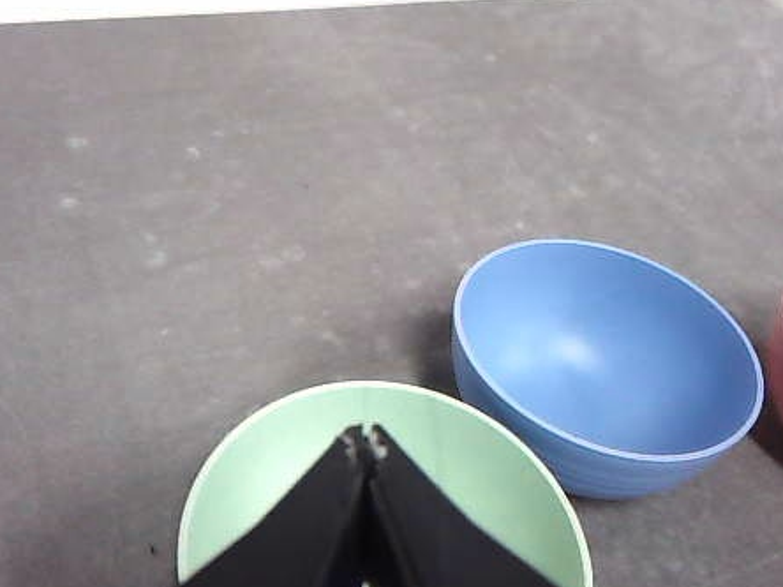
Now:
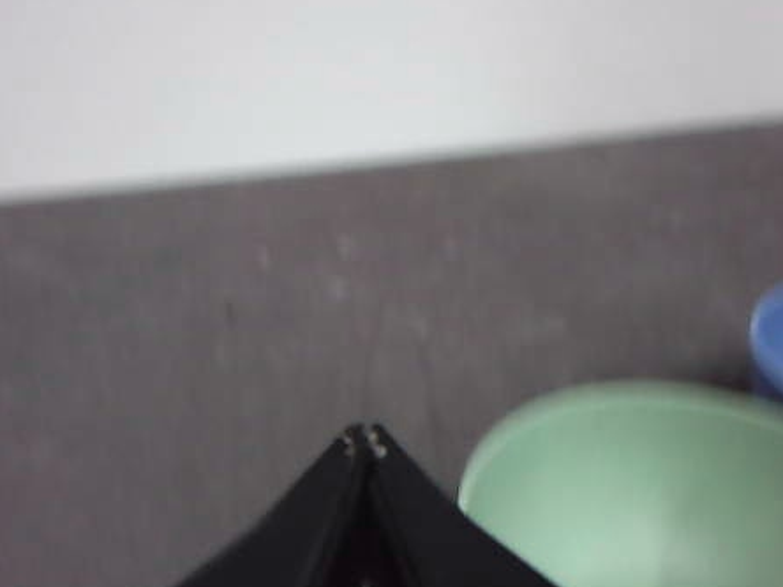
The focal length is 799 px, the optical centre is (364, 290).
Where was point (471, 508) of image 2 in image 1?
[196, 537]
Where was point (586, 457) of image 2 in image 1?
[307, 446]
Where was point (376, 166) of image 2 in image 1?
[111, 22]
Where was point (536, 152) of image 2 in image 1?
[287, 18]
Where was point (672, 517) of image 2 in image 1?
hidden
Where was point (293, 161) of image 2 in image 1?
[10, 8]
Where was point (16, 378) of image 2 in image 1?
out of view
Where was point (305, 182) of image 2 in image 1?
[26, 40]
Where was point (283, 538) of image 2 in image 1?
on the gripper
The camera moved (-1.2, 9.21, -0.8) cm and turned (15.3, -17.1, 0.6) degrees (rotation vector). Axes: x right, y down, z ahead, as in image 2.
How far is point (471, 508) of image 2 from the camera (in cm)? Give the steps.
In image 1: (196, 537)
Lens distortion: small
Corrected for the turn = (196, 537) rotated by (-15.3, 17.1, -0.6) degrees = (437, 793)
Disparity in y = 793 - 508 = 285 px
Pixels from centre = 793 - 290 = 503 px
Depth = (focal length · move down - pixels from centre · move ahead) / disparity = (799 · 9.21 - 503 · (-0.8)) / 285 = (7358.79 - (-402.4)) / 285 = 7761.19 / 285 = 27.2 cm
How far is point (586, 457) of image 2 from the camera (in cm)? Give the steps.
In image 1: (307, 446)
Lens distortion: small
Corrected for the turn = (307, 446) rotated by (-15.3, 17.1, -0.6) degrees = (560, 694)
Disparity in y = 694 - 457 = 237 px
Pixels from centre = 694 - 290 = 404 px
Depth = (focal length · move down - pixels from centre · move ahead) / disparity = (799 · 9.21 - 404 · (-0.8)) / 237 = (7358.79 - (-323.2)) / 237 = 7681.99 / 237 = 32.4 cm
